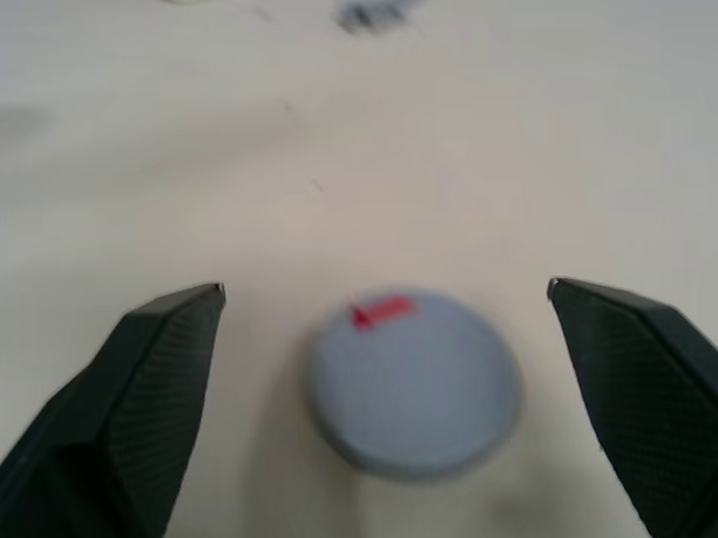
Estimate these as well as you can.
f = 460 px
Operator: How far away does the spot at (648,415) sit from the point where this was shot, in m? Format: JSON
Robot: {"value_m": 0.070}
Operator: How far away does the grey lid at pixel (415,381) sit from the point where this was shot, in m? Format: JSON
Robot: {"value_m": 0.105}
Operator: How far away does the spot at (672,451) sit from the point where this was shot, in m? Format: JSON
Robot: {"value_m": 0.065}
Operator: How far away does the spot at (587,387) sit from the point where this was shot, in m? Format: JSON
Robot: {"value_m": 0.087}
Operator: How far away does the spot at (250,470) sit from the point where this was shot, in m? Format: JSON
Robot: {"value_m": 0.099}
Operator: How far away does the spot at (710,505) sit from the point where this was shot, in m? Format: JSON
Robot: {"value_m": 0.061}
